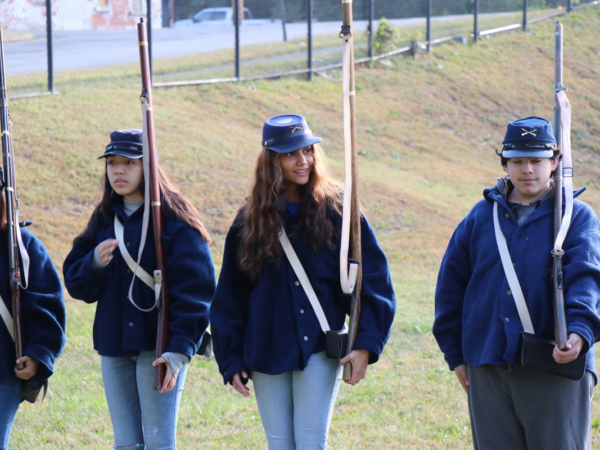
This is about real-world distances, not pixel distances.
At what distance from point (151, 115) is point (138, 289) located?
0.85m

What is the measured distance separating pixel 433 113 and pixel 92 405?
26901 millimetres

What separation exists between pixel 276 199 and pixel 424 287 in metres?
12.1

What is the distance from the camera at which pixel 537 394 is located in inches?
268

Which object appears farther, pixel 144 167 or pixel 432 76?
pixel 432 76

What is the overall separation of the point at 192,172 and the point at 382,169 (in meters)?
6.82

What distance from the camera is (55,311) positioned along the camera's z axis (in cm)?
807

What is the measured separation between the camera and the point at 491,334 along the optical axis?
6914 millimetres

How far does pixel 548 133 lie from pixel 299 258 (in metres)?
1.25

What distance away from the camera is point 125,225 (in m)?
7.94

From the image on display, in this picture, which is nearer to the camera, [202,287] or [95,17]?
[202,287]

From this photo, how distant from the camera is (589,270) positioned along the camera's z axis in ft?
21.6

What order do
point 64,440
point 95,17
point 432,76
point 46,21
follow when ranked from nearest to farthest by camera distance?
point 64,440, point 46,21, point 95,17, point 432,76

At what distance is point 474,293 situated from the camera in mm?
7199

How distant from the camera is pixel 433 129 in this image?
1423 inches

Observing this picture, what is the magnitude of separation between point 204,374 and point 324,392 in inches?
254

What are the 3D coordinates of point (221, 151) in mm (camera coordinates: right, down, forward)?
(-1297, -1209, 25927)

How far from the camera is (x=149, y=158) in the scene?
7588mm

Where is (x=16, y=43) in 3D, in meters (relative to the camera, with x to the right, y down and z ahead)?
(-5.09, -3.26, 28.24)

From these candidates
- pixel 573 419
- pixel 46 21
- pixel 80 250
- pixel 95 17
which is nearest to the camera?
pixel 573 419

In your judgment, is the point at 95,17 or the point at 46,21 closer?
the point at 46,21

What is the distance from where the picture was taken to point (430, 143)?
113 ft

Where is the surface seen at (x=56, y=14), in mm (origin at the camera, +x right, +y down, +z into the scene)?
(-4428, -3819, 28587)
